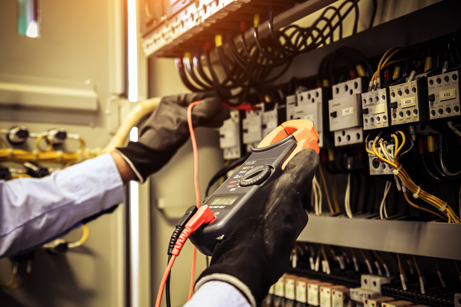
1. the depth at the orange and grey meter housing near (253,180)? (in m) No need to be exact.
0.57
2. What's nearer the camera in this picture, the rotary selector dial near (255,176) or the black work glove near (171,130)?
rotary selector dial
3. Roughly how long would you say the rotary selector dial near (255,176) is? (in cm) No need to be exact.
4
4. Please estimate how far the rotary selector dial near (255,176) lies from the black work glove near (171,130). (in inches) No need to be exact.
12
